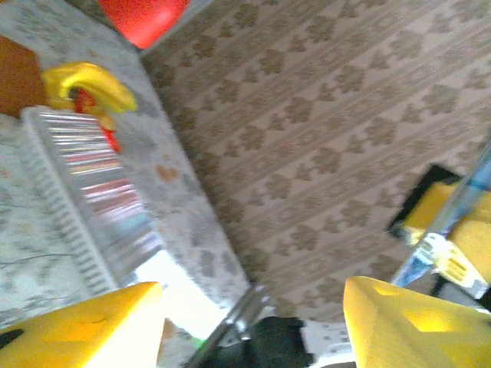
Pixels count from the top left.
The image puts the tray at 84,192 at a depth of 13in.
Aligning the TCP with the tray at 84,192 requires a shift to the left.
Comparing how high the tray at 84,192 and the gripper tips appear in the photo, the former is higher.
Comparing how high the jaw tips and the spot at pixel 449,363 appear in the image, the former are higher.
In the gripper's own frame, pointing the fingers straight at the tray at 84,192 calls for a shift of 7in left and 3in down.
